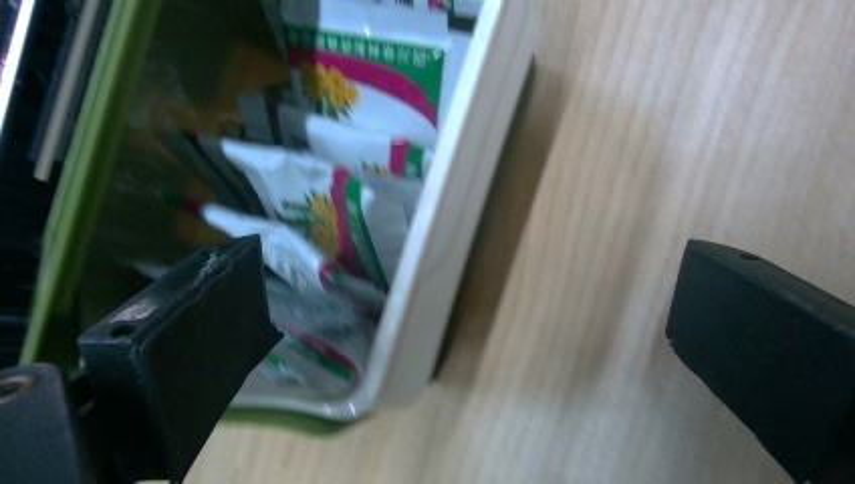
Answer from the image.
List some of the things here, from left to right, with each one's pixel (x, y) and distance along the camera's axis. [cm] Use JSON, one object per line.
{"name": "white snack packet", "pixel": [291, 257], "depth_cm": 12.3}
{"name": "white snack packet", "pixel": [325, 345], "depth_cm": 12.7}
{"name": "white snack packet", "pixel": [347, 220], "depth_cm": 12.1}
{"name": "white snack packet", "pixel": [359, 152], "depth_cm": 14.1}
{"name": "white snack packet", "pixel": [388, 71], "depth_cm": 13.6}

